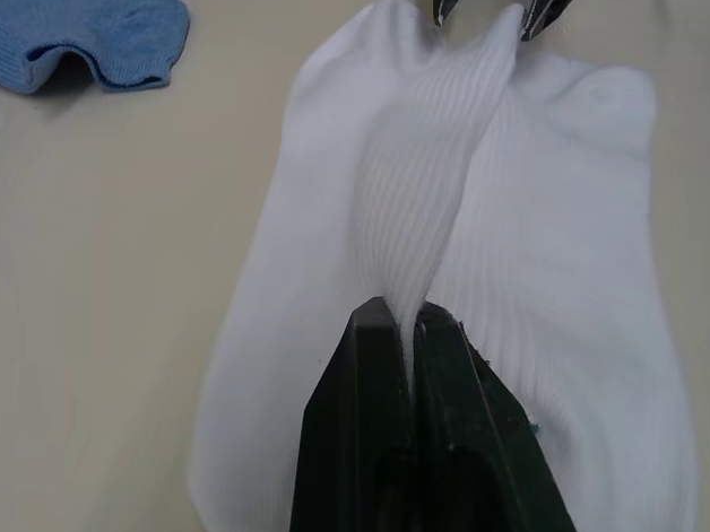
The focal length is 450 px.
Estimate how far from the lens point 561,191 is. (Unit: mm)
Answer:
141 mm
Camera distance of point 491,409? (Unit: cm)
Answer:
6.2 cm
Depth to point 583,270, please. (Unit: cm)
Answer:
12.4 cm
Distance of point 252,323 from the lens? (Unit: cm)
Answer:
12.4 cm
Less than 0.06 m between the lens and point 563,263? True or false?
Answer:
false
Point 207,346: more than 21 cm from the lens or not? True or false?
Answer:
false
